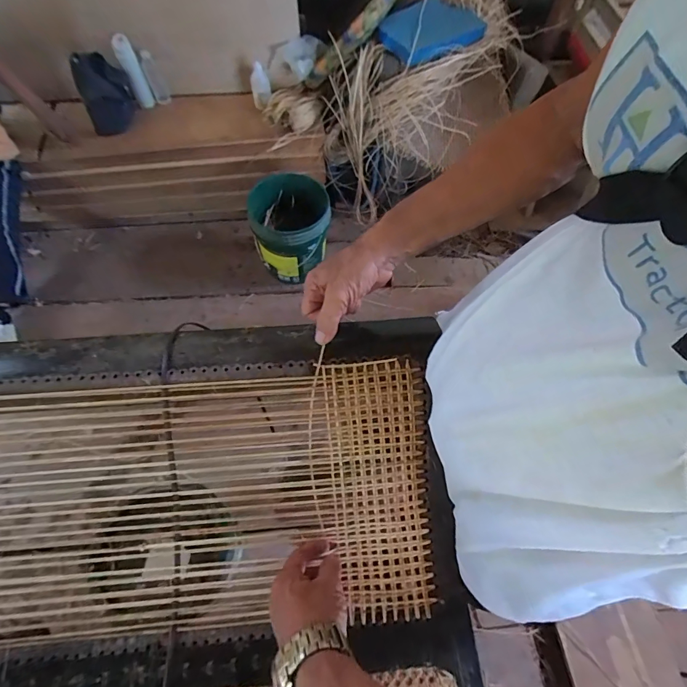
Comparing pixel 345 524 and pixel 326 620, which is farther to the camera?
pixel 345 524

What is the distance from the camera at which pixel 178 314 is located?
1.446 m

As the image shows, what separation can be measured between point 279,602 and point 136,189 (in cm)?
161.0

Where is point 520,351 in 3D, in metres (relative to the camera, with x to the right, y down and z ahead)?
(0.121, 0.006, 0.261)

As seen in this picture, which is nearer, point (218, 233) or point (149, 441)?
point (149, 441)

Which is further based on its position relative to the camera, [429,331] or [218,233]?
[218,233]

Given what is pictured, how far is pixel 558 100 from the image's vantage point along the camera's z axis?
347mm

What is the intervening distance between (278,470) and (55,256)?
64.93 inches

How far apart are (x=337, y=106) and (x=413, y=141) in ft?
1.000

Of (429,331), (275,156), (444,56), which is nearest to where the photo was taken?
(429,331)

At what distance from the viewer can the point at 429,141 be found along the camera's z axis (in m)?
1.386

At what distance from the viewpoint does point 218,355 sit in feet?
1.502

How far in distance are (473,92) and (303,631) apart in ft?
5.355

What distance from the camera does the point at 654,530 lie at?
0.692 ft

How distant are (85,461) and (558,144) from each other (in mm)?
597

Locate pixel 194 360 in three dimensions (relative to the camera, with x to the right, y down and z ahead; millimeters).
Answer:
(-176, 20, 453)

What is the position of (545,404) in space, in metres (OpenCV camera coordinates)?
(0.125, 0.038, 0.238)

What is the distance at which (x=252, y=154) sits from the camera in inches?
58.08

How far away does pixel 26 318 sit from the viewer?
1400 millimetres

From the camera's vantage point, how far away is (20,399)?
0.431 m

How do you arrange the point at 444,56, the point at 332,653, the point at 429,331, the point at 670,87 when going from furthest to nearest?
1. the point at 444,56
2. the point at 429,331
3. the point at 332,653
4. the point at 670,87

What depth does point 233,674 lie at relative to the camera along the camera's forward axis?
0.415 meters

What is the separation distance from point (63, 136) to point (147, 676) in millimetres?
1716
